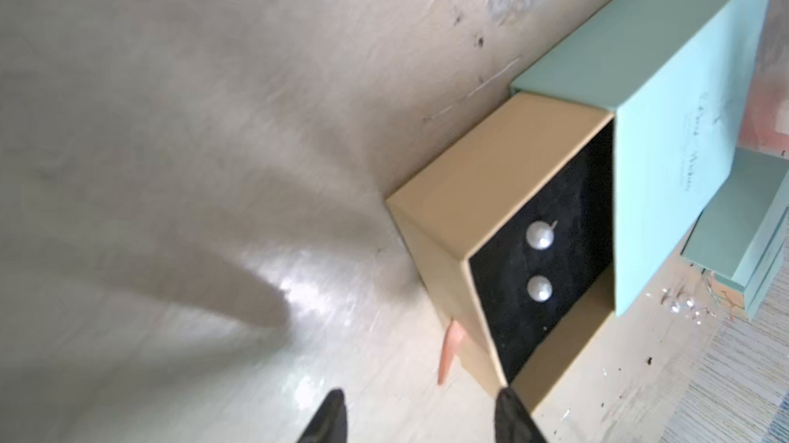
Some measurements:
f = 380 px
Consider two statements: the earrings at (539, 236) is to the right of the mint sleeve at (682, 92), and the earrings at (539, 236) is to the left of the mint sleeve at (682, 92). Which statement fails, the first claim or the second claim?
the first claim

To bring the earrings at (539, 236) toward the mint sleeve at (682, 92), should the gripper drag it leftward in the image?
no

